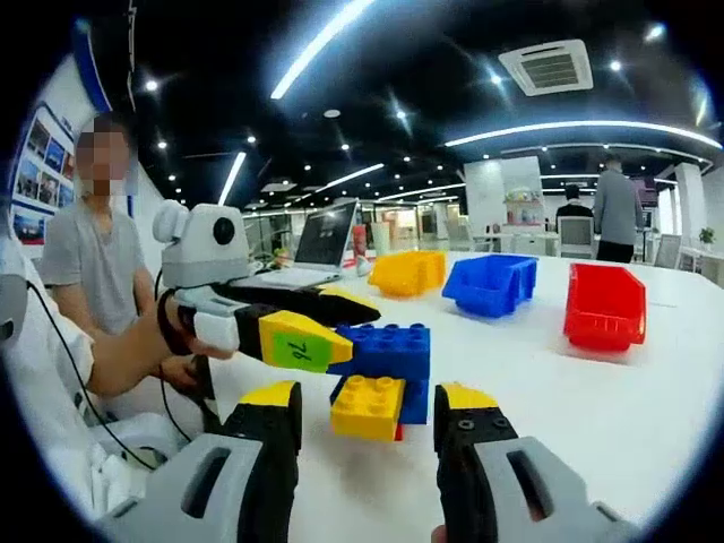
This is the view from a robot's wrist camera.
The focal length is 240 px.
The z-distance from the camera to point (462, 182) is 4.8 meters.
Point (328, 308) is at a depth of 0.2 meters.
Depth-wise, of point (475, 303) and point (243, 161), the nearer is point (475, 303).
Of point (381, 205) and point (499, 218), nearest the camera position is point (499, 218).
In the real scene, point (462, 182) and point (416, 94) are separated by 2.9 meters, point to point.
